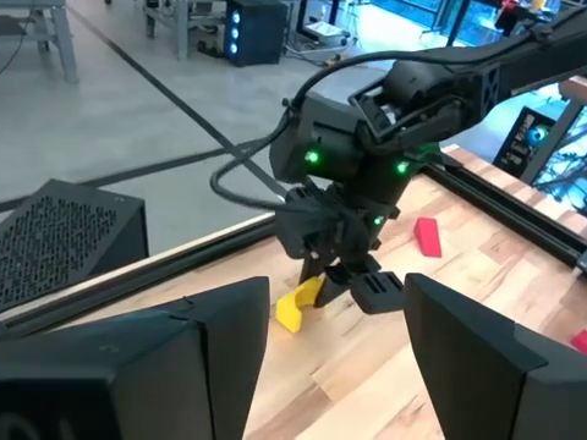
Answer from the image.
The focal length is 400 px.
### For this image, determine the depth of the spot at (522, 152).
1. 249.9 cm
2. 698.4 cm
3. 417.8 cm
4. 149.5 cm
1

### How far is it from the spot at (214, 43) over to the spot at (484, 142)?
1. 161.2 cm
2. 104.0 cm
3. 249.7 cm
3

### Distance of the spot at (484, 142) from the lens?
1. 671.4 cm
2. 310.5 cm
2

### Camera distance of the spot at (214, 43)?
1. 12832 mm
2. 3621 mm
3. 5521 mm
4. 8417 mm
2

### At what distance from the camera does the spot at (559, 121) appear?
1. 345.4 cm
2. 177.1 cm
2

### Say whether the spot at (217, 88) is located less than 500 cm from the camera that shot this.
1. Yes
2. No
1

